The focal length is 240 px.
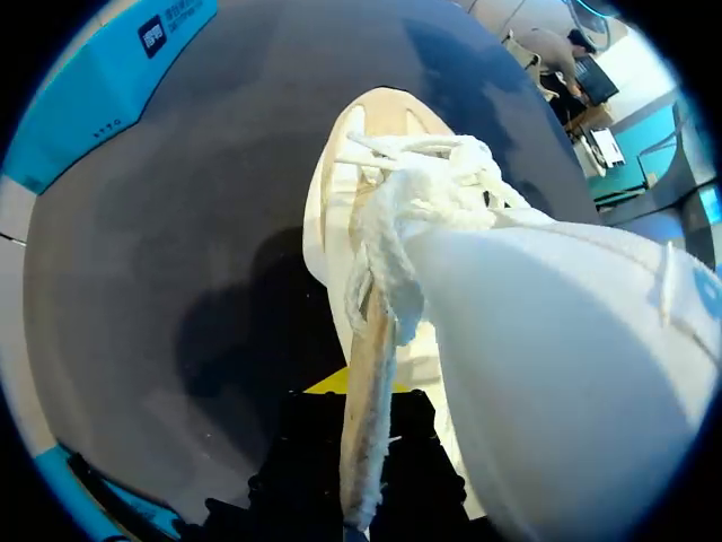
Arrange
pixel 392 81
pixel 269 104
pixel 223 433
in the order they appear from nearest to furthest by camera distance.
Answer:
pixel 223 433 → pixel 269 104 → pixel 392 81

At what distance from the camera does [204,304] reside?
131mm

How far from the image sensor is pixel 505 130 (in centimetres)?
20.2

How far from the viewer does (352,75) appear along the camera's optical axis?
172 millimetres

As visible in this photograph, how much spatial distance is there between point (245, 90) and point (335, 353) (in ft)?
0.78

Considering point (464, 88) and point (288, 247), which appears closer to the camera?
point (288, 247)

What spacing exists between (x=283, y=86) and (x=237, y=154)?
0.09m

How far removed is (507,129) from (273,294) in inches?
11.89

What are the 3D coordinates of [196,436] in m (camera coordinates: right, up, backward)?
(-0.119, -0.118, -0.115)

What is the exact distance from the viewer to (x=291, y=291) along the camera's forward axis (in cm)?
14.2

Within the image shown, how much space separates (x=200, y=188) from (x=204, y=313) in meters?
0.09

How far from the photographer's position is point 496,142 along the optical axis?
0.19 metres

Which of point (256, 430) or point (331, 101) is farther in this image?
point (331, 101)

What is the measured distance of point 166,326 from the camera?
0.402ft

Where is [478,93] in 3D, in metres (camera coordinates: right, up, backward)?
(0.151, 0.230, -0.204)

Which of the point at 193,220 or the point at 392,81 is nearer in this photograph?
the point at 193,220

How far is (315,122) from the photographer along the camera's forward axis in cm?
15.8

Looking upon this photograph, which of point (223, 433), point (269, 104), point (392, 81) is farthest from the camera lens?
point (392, 81)

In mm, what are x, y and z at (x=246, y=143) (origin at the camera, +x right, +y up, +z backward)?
(-85, 101, -147)

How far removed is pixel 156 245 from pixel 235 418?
13.4 centimetres

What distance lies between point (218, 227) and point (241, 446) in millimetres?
154

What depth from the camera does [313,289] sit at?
0.14 metres

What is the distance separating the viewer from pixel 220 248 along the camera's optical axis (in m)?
0.14
